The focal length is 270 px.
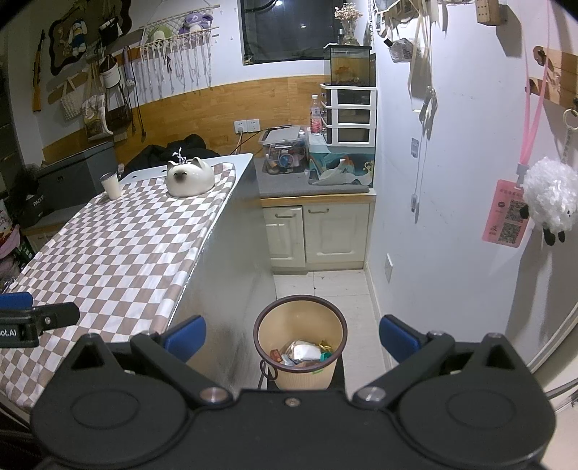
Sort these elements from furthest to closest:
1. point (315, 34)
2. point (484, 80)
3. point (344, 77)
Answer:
point (315, 34) > point (344, 77) > point (484, 80)

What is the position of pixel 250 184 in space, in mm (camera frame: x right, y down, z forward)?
(-179, -272, 1055)

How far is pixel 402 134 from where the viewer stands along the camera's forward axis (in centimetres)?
80.4

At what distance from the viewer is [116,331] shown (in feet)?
1.279

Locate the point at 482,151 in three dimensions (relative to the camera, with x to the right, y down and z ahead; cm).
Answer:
(34.7, -18.5, 38.2)

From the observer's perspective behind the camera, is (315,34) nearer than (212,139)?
Yes

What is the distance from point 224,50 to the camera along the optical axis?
4.293 feet

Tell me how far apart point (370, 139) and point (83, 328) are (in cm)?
126.5

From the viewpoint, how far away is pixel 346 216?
1.351 metres

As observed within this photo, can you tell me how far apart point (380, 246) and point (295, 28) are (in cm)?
144.4

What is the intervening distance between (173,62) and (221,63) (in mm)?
348

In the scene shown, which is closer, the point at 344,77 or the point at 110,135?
the point at 344,77

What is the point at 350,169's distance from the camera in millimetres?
1238

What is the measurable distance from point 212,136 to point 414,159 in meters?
1.397

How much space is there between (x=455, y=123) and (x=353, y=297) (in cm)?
109.2

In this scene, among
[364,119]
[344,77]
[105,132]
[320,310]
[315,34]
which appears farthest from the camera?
[105,132]

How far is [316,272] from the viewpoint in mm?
1585

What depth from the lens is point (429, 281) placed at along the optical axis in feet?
2.241

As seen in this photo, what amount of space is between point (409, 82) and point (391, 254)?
67.0 centimetres

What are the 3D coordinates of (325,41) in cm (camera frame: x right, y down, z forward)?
(19.1, -132.9, 130.6)

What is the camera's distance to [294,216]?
1341mm

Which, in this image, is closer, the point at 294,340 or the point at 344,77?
the point at 294,340

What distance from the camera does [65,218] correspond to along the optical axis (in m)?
1.350
